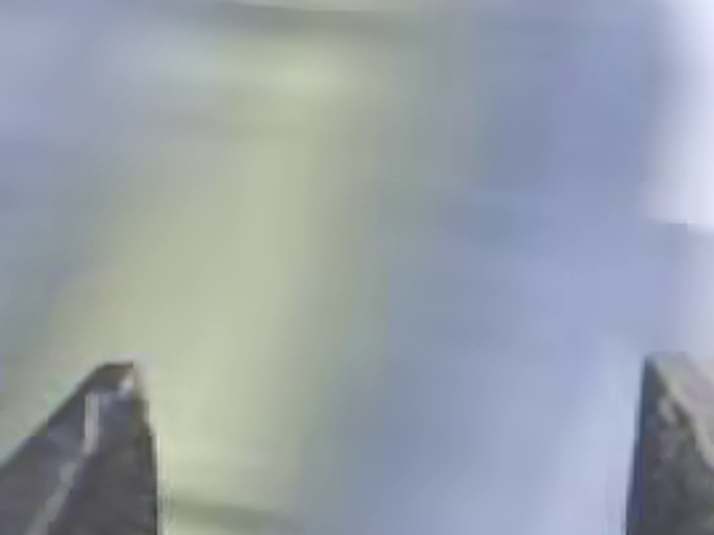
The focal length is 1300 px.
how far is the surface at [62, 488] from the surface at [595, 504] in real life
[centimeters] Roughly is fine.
It's about 14 centimeters.
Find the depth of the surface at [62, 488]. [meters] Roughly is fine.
The surface at [62, 488] sits about 0.09 meters away.
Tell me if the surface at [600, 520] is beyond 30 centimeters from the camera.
No
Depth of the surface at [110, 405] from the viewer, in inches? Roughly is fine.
The depth is 4 inches.
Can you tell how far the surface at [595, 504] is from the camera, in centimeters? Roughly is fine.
About 22 centimeters.
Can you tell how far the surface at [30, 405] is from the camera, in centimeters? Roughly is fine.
I'd estimate 23 centimeters.
